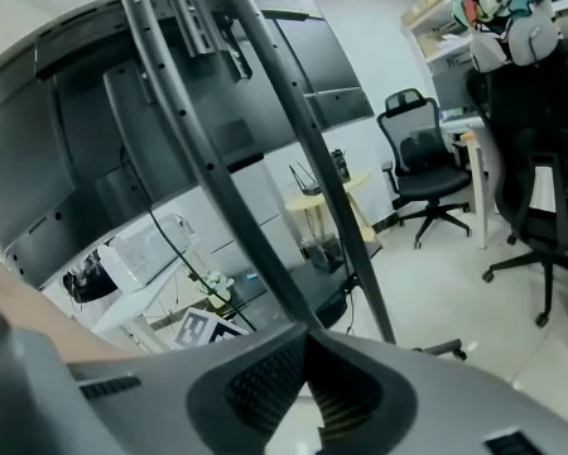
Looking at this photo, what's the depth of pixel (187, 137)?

10.0 inches.

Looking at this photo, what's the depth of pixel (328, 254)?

22.4 inches.

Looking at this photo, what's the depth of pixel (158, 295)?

29.0 inches.

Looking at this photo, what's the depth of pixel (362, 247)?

17.1 inches.

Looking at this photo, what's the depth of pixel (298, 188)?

58.6 inches.

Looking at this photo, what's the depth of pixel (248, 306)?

23.2 inches.

